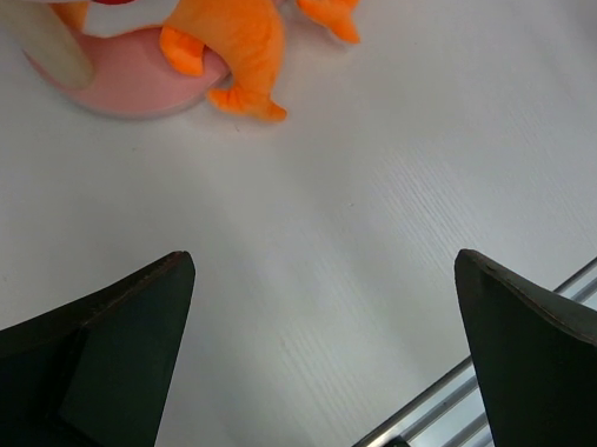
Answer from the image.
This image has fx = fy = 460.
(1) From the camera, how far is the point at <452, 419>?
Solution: 39.1 centimetres.
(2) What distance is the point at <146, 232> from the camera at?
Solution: 37.6 centimetres.
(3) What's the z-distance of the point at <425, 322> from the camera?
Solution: 39.6 centimetres.
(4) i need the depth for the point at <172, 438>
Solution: 36.6 centimetres.
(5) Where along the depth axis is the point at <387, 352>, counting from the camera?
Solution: 39.0 centimetres.
